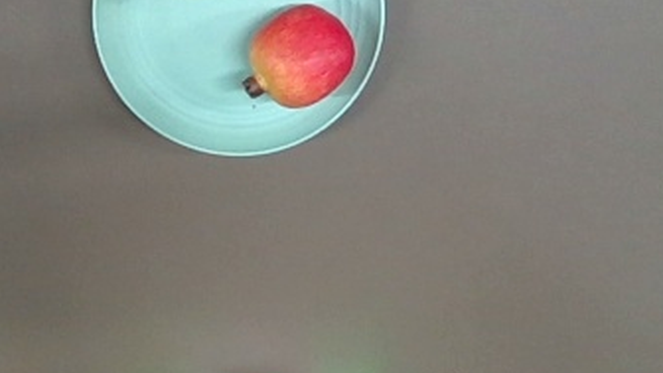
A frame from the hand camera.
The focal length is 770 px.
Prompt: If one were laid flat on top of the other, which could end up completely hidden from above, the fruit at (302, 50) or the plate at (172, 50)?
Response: the fruit

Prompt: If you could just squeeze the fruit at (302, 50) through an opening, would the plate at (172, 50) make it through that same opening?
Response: no

